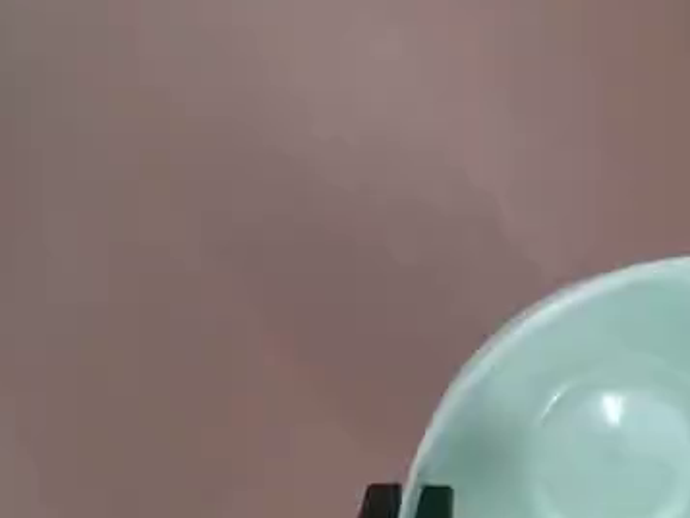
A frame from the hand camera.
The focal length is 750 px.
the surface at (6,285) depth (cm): 44.1
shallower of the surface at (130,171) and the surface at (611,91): surface at (611,91)
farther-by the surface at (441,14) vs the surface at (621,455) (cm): 23.9
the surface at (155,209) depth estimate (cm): 42.8
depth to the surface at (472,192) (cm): 38.5
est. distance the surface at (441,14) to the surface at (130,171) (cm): 19.3
